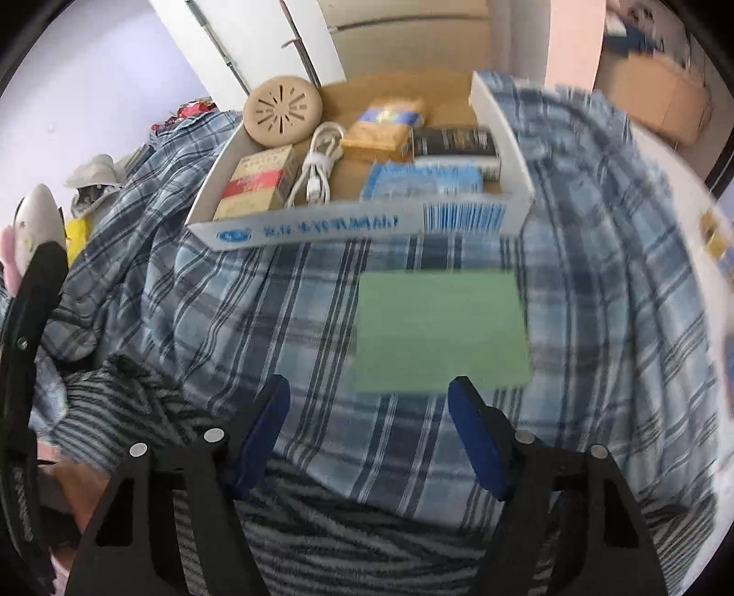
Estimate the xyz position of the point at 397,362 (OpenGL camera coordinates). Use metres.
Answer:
(0.016, -0.029, -0.142)

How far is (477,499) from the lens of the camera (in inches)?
4.39

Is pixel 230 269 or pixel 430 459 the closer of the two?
pixel 430 459

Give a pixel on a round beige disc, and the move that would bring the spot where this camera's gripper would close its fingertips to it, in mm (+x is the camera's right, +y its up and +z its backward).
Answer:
(282, 109), offset (-84, 233, -94)

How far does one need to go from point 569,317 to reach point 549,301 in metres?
0.016

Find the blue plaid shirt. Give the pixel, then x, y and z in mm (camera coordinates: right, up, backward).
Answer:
[596,256], at (159, 34, -144)

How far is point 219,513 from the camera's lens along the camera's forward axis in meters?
0.045

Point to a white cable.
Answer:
[320,160]

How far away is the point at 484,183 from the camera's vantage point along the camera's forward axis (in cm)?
18.3

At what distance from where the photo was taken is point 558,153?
0.178 metres

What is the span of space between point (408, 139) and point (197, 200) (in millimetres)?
177

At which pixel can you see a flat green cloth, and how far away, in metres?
[440, 330], 0.147 metres

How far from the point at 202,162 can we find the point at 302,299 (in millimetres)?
256

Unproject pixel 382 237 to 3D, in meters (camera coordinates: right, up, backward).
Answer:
(0.011, 0.045, -0.181)

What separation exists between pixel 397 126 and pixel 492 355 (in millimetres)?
190

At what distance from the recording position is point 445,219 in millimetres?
156

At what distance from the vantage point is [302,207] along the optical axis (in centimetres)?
15.3

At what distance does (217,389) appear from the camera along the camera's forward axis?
0.535 feet

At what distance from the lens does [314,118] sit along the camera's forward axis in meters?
0.232

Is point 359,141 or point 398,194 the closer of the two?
point 398,194

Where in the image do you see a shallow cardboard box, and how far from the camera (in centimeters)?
(499, 123), 16.0 centimeters

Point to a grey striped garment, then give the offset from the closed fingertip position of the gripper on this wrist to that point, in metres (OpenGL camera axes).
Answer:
(320, 527), offset (-0.022, -0.068, 0.027)

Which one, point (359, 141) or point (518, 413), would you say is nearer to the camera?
point (518, 413)
